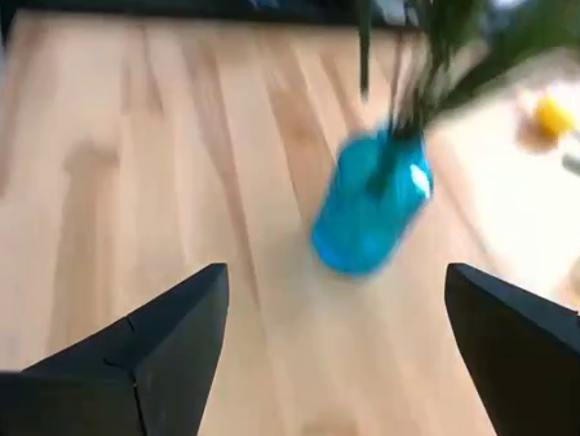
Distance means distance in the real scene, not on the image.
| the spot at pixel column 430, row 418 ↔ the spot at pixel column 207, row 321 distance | 22.0 cm |
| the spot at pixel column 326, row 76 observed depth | 45.0 cm |
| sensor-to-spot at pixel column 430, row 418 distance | 25.4 cm |
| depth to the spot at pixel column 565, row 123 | 42.5 cm |
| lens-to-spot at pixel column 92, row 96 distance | 37.2 cm |
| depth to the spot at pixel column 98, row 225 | 29.6 cm |
